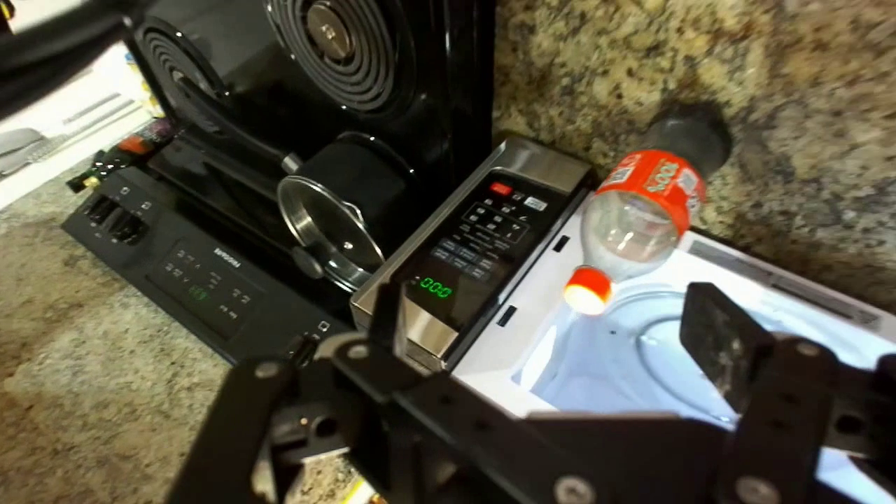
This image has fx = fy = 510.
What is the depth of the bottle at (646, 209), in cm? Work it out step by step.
Real size ≈ 7.1 cm
Opposite edges: (607, 177), (680, 237)
Apparent size = √((680 − 607)² + (237 − 177)²) = 94 px
Distance from the camera = focal length × real size / apparent size = 510 × 7.1 / 94 = 38.5 cm
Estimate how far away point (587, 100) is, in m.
0.505
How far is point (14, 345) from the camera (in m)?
0.954
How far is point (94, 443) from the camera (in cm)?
82.0
